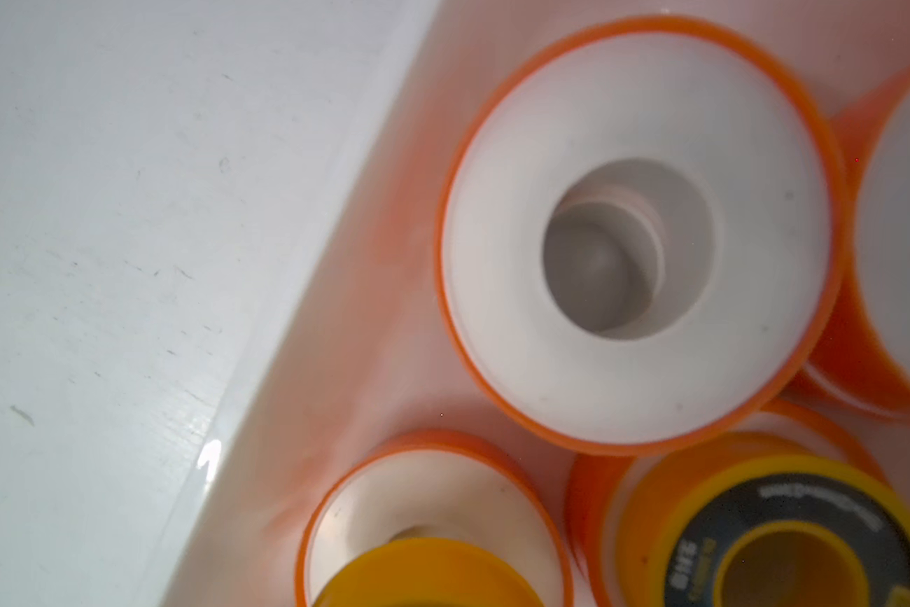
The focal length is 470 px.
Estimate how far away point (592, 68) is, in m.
0.08
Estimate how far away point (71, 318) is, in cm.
15.9
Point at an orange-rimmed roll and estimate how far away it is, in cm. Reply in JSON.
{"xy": [640, 236], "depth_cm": 10.5}
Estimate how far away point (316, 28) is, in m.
0.14
